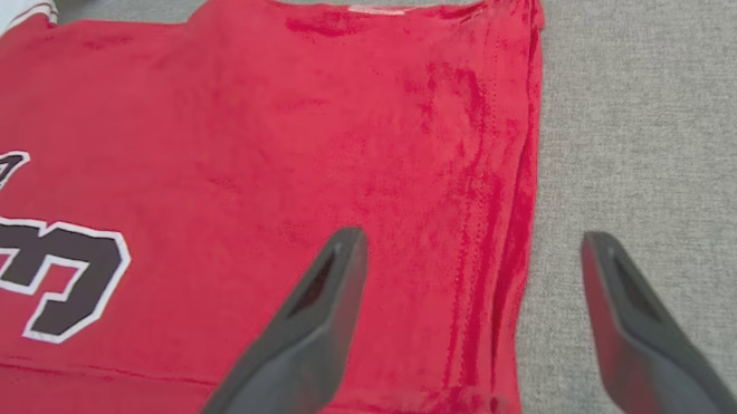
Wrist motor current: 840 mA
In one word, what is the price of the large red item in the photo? Unknown
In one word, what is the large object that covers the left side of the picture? Garment
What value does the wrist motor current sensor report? 840 mA
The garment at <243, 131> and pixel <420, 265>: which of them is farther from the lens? garment at <243, 131>
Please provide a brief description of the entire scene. A red garment with a dark, white-outlined character on it lies across a grey woven surface. Two dark gripper fingers extend into the view from the bottom of the picture.
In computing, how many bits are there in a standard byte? Eight bits
